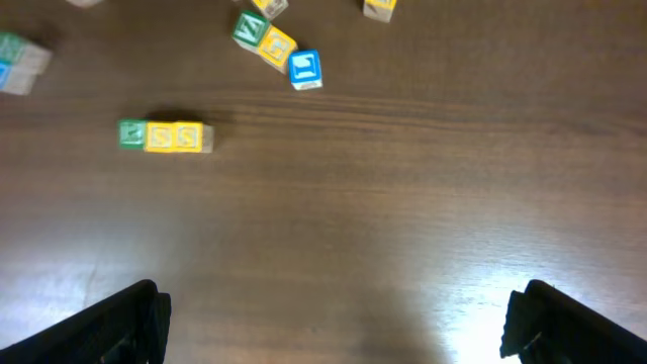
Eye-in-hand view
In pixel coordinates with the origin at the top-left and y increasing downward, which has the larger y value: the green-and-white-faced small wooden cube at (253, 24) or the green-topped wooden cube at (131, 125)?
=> the green-topped wooden cube
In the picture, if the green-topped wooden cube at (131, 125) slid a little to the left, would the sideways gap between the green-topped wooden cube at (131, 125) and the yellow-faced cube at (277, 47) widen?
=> yes
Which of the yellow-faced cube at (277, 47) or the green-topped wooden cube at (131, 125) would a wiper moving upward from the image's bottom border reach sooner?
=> the green-topped wooden cube
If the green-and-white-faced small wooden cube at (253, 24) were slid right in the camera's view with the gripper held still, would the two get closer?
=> yes
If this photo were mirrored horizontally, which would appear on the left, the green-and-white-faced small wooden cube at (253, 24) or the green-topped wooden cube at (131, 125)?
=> the green-and-white-faced small wooden cube
